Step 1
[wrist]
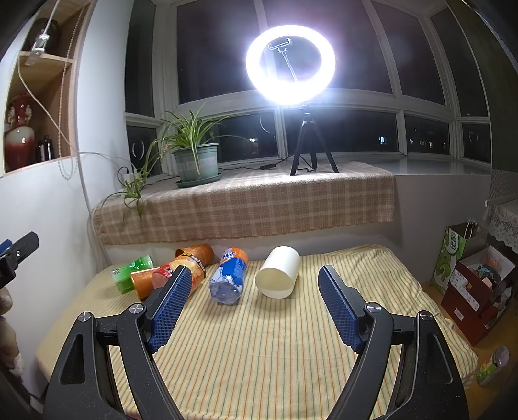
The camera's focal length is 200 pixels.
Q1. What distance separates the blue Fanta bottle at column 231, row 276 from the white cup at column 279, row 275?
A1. approximately 8.6 cm

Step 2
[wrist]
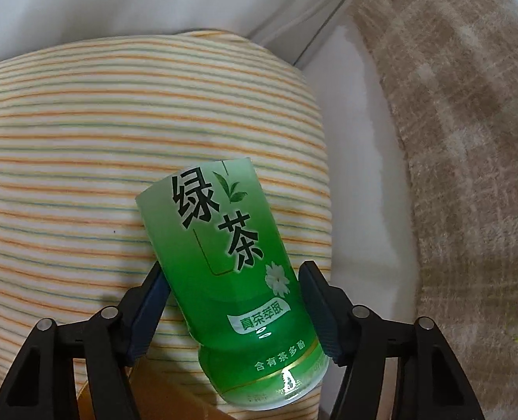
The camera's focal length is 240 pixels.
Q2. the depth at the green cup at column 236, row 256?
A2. approximately 8.6 cm

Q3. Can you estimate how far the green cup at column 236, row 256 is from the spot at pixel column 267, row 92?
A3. approximately 14.0 cm

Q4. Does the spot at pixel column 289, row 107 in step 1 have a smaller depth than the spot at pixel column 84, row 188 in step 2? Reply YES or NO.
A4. NO

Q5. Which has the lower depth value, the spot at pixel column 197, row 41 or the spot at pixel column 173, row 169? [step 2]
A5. the spot at pixel column 173, row 169

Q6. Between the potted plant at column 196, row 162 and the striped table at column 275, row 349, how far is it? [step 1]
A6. approximately 48.2 cm

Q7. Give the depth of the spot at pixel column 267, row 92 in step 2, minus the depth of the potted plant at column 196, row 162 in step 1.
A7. -34.8 cm

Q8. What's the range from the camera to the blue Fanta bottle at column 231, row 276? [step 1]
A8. approximately 34.6 cm

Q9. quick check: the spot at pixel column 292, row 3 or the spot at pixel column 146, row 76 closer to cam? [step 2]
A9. the spot at pixel column 146, row 76

